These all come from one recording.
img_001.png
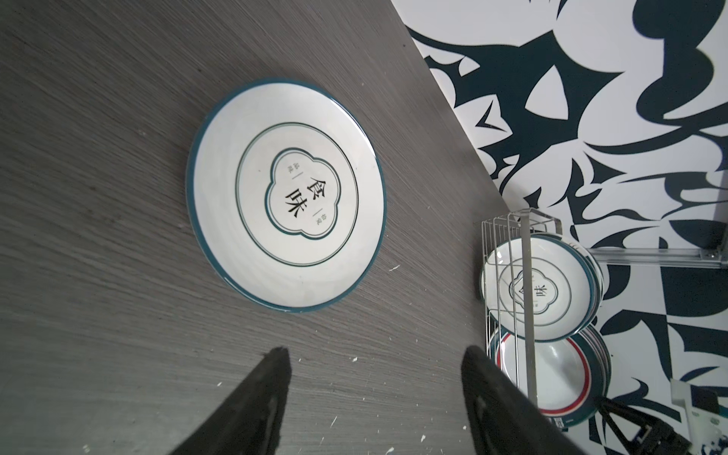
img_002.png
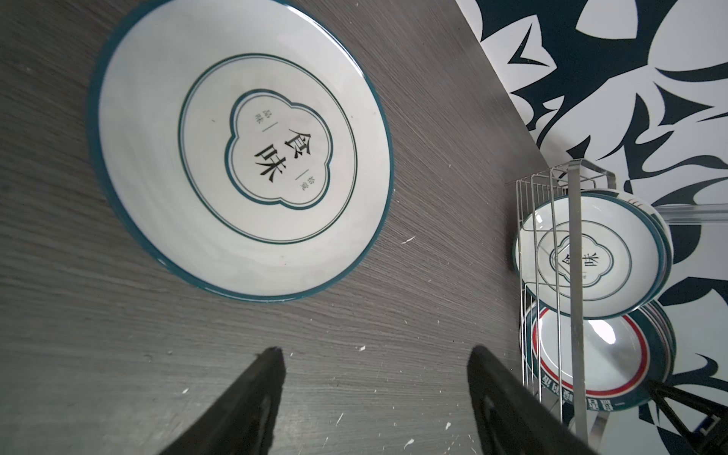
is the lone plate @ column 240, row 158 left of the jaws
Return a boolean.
True

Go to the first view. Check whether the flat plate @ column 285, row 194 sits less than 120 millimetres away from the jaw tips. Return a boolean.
False

